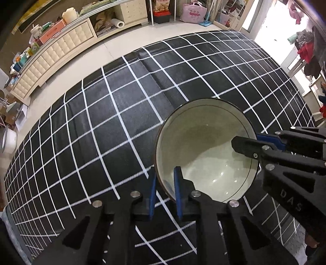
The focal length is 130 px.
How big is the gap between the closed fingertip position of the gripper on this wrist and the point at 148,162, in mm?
37

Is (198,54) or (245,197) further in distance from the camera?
(198,54)

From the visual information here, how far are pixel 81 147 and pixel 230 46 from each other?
15.96 inches

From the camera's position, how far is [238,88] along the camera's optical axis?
0.628ft

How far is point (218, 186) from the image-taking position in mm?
125

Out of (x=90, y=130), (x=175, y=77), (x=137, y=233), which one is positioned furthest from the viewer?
(x=175, y=77)

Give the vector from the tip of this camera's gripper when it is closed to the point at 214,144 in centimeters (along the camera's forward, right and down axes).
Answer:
(1.3, 6.0, -2.6)

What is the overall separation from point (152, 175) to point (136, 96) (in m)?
0.136

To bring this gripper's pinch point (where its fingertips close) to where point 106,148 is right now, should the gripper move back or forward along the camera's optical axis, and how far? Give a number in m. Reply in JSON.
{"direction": "forward", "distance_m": 0.036}

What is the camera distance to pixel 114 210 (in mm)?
64

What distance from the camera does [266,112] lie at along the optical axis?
0.178m

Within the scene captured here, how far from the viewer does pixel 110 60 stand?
31.77 inches

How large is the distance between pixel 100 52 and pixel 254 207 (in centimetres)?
138.4

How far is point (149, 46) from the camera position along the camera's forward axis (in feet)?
0.740

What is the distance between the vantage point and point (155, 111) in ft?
0.592

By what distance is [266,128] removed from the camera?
16.9cm

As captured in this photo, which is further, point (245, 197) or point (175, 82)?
point (175, 82)

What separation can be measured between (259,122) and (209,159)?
12.9cm

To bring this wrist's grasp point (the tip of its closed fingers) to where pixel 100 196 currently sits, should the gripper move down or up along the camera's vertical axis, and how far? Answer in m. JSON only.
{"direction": "down", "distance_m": 0.050}

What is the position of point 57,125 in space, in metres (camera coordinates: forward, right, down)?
(0.181, -0.214, -0.024)

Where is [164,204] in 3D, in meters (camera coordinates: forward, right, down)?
(0.145, 0.000, 0.087)

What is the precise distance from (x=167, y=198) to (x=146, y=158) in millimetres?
61

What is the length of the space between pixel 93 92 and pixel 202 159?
0.708ft

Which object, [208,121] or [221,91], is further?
[221,91]

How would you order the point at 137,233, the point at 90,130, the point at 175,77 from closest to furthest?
1. the point at 137,233
2. the point at 90,130
3. the point at 175,77

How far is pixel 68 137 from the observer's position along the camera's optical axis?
173 millimetres

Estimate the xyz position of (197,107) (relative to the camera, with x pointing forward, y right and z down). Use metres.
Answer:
(0.124, 0.034, -0.031)
